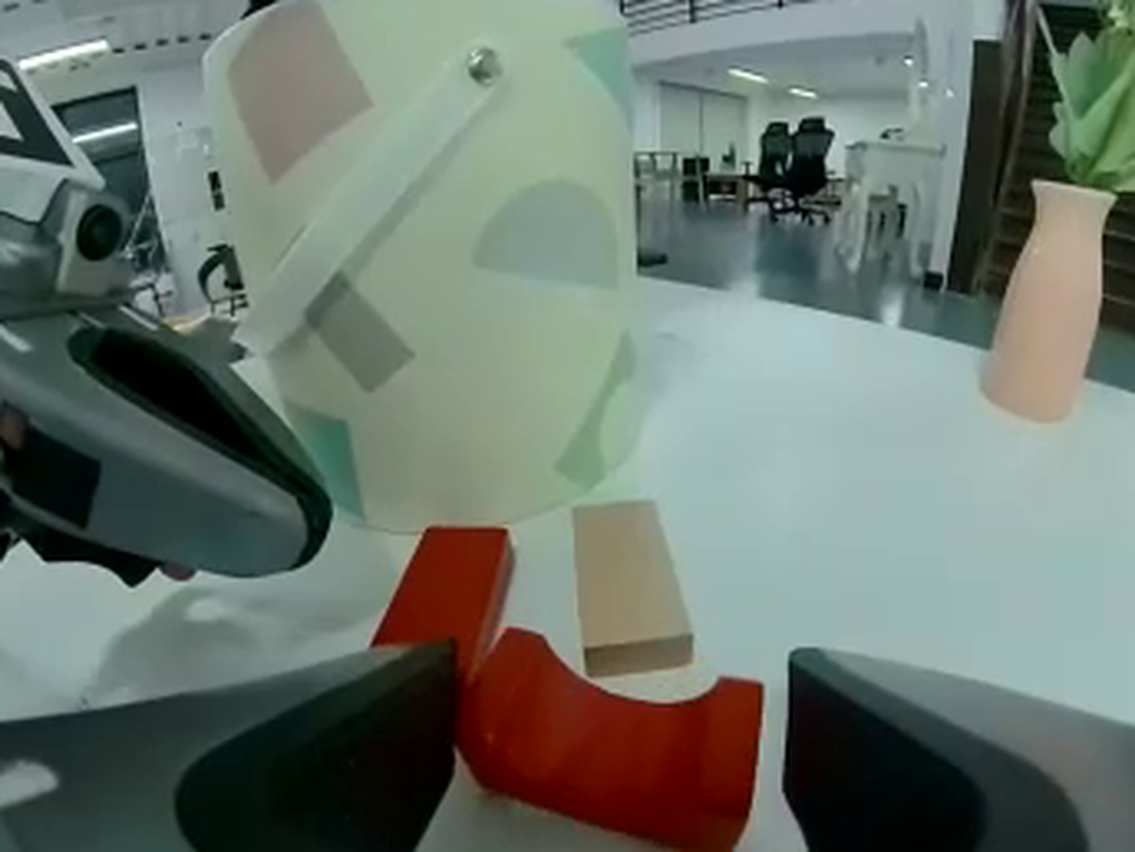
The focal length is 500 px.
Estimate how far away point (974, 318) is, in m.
1.97
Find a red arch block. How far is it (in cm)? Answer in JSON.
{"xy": [555, 741], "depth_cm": 8.7}
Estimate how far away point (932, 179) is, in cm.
228.2
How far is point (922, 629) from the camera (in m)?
0.13
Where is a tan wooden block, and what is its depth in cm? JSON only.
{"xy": [631, 609], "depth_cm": 13.2}
